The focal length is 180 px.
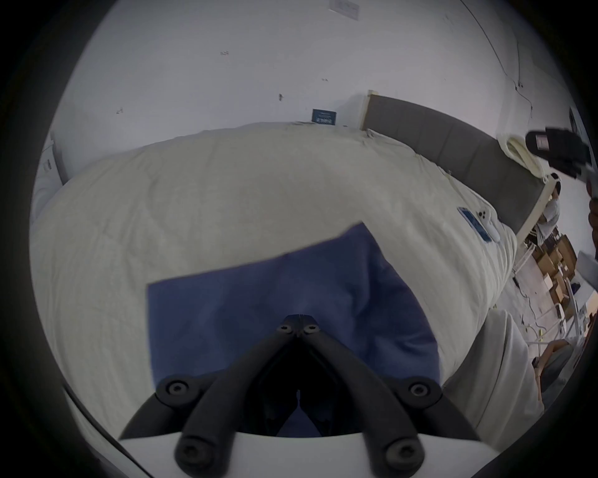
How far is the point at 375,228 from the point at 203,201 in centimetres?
30.2

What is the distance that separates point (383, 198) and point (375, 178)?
9.7 cm

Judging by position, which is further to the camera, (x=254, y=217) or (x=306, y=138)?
(x=306, y=138)

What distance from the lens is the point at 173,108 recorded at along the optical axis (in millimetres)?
622

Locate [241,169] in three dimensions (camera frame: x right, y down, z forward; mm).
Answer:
(-133, -161, 371)

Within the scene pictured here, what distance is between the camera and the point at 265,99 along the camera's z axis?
2.625ft

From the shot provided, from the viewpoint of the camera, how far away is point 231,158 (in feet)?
1.366

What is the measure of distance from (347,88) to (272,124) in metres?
0.613

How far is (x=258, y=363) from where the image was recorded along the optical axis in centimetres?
6.0

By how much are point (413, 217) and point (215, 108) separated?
3.501 ft

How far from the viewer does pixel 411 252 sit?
256mm

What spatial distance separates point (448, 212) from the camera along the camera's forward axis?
0.379m

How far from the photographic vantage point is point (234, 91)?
70.2cm

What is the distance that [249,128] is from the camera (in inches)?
29.18

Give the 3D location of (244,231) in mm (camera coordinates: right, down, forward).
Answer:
(-77, -12, 241)

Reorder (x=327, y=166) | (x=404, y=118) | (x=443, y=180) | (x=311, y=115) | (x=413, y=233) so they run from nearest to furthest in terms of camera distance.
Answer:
(x=413, y=233) → (x=327, y=166) → (x=443, y=180) → (x=404, y=118) → (x=311, y=115)

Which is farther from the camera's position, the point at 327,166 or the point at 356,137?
the point at 356,137

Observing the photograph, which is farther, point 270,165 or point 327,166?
point 327,166

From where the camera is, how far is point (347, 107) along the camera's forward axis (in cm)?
98.0

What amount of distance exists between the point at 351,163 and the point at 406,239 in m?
0.307

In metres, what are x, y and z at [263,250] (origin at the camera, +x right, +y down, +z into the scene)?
(-0.046, 0.014, 0.222)

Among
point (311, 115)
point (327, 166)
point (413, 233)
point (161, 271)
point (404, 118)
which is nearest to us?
point (161, 271)

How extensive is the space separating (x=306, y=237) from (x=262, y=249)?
0.065 m
